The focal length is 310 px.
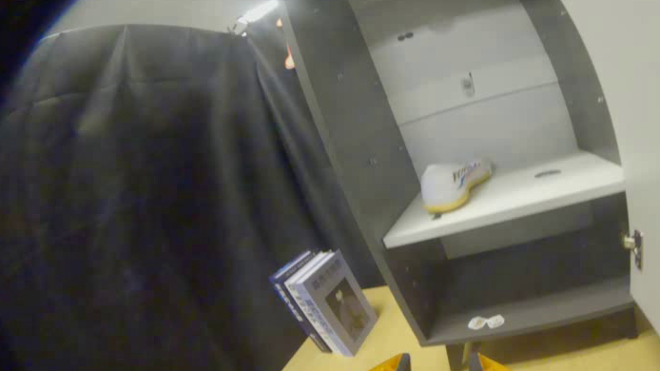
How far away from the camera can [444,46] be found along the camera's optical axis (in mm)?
554

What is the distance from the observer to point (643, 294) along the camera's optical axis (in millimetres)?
216

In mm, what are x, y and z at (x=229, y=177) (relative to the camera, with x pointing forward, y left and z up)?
(873, 294, 35)

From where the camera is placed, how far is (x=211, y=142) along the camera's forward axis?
879mm

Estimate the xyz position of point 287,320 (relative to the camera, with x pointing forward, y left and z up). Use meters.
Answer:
(0.831, 0.150, -0.429)

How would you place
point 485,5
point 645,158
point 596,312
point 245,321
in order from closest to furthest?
point 645,158 → point 596,312 → point 485,5 → point 245,321

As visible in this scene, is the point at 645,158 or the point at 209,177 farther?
the point at 209,177

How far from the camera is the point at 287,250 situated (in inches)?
35.08

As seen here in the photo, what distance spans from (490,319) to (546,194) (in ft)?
0.789

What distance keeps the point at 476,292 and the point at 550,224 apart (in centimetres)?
25.4

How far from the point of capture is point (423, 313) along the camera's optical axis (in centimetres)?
43.5

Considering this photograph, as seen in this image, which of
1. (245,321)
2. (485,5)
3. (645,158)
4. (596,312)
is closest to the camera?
(645,158)

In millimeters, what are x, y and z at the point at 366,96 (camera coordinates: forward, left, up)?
(528, -53, 178)

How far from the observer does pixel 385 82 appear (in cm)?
62.4

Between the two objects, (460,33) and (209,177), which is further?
(209,177)

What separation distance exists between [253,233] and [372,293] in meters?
0.414

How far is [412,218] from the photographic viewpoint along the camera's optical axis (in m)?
0.448

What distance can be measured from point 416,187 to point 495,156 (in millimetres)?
177

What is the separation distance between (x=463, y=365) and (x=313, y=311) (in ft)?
1.130

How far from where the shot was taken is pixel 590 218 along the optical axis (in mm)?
487

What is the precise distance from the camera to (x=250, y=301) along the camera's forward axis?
80.5cm

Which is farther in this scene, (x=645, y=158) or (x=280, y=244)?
(x=280, y=244)

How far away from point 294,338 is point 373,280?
1.069 ft
